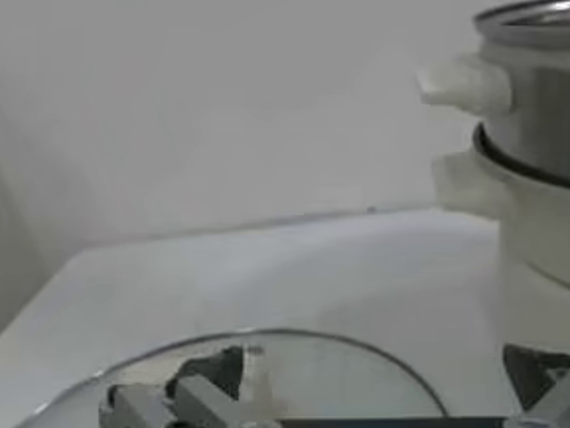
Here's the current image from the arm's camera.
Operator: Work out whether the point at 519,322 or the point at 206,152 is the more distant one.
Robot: the point at 206,152
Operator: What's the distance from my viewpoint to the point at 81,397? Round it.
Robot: 46 cm
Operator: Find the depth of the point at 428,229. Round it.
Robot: 64 cm
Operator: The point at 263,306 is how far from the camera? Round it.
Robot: 54 cm
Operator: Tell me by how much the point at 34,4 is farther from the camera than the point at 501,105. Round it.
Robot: 34 cm
